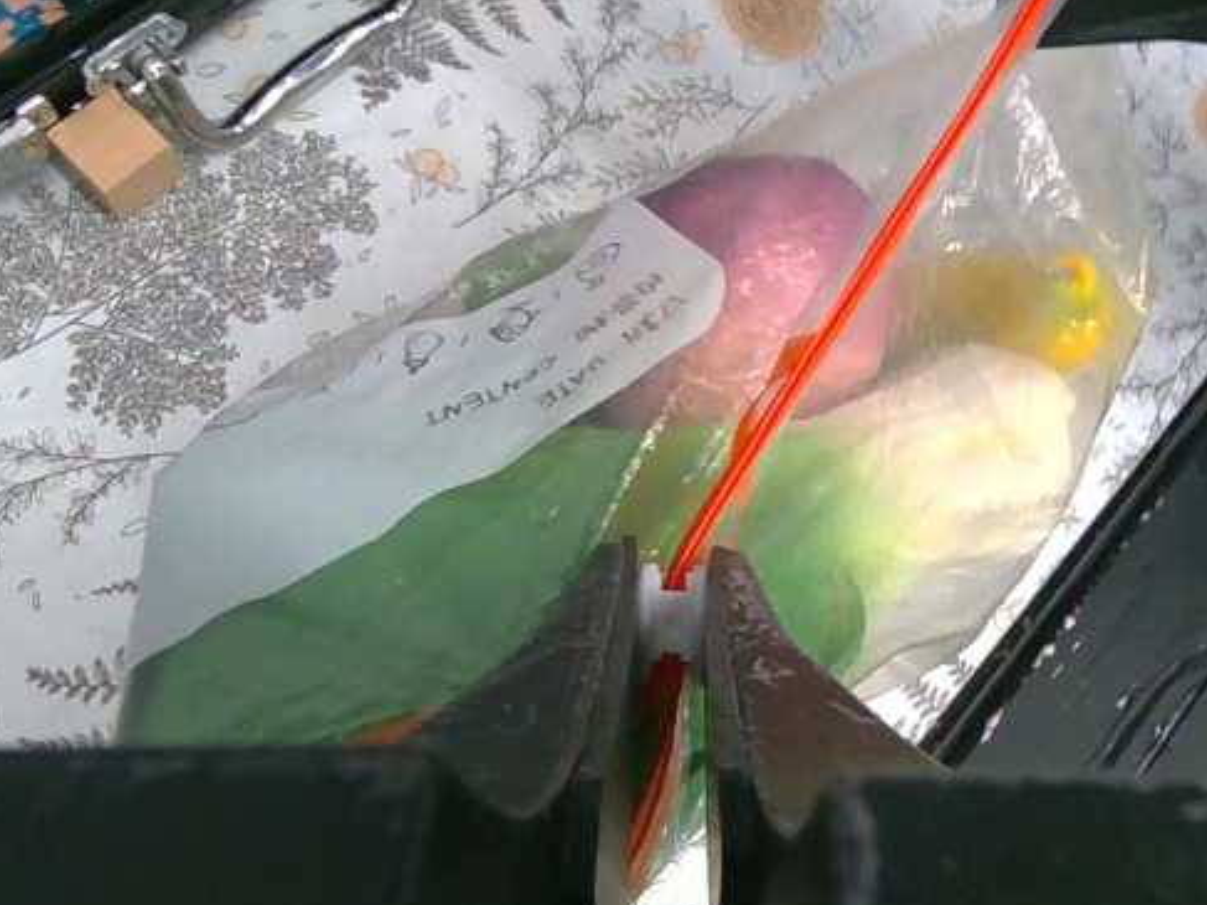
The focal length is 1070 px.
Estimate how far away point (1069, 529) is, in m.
0.413
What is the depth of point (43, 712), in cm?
31.0
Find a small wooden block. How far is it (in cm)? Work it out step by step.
Pixel: (112, 150)
Endpoints: (80, 185), (153, 121)
Size in the image = sqrt((153 - 80)^2 + (185 - 121)^2) = 97 px
True size ≈ 2.9 cm
Distance = focal length * true size / size in the image = 1070 * 2.9 / 97 = 32.0 cm
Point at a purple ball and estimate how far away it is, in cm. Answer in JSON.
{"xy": [769, 254], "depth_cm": 18.1}
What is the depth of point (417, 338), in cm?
18.0
